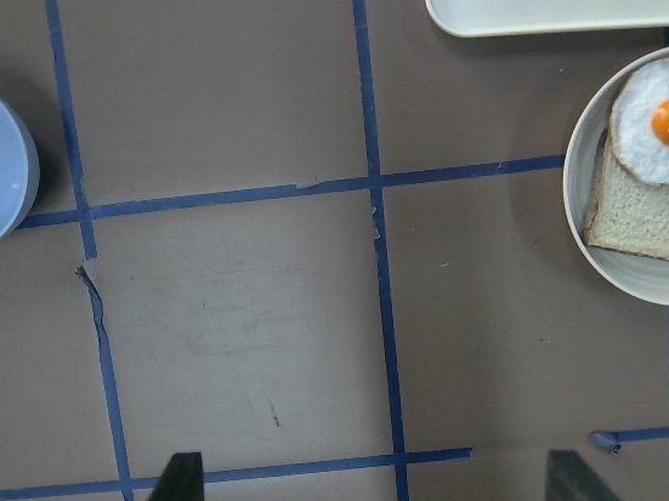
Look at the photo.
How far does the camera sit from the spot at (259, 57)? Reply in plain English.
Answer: 17.6 inches.
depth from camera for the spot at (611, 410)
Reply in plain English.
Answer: Roughly 18.8 inches.
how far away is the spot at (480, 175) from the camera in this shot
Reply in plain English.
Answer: Somewhere near 18.0 inches.
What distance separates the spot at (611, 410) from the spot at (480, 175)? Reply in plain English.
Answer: The distance is about 9.1 inches.
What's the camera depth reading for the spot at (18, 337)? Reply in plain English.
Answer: It's roughly 18.5 inches from the lens.
